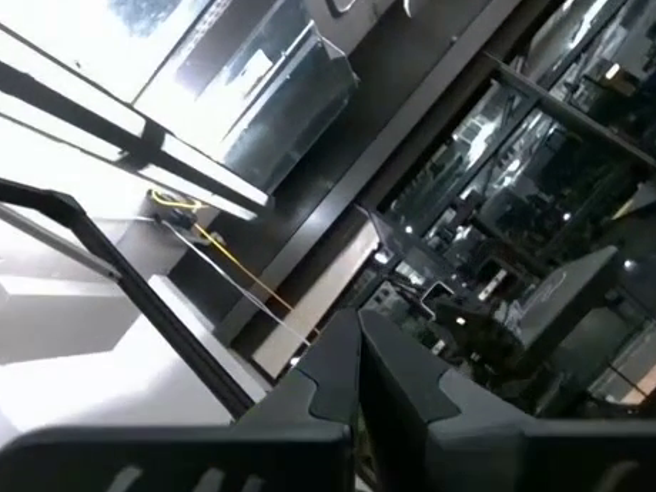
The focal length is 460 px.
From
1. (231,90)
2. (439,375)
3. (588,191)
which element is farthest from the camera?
(588,191)

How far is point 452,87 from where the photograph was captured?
4038 millimetres

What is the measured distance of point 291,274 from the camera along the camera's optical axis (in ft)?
13.623

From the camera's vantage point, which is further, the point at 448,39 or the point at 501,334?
the point at 448,39

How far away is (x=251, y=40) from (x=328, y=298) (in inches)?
89.77

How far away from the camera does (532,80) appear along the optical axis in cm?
399.9

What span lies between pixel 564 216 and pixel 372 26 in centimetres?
230.8

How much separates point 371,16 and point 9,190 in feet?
12.459

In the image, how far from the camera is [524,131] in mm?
4025

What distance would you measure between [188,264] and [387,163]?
6.634ft

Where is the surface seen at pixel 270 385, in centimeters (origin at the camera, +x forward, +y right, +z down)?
(408.9, -51.4, 123.8)

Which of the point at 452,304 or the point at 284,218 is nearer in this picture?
the point at 452,304

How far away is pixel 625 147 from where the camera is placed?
371.3 centimetres

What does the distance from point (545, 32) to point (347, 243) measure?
8.165 ft

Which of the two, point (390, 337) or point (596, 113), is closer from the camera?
point (390, 337)

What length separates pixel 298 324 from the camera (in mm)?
4111

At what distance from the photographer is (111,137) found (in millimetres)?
1623

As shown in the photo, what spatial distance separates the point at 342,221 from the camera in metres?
4.129

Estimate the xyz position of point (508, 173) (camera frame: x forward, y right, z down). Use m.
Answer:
(4.024, 1.548, -0.624)

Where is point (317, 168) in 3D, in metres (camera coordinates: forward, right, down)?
(4.082, -0.096, -0.674)

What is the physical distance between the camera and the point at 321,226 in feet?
13.146

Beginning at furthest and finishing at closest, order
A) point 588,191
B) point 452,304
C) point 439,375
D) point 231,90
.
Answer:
point 588,191 > point 231,90 > point 452,304 > point 439,375

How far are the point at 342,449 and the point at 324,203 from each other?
4.025 meters
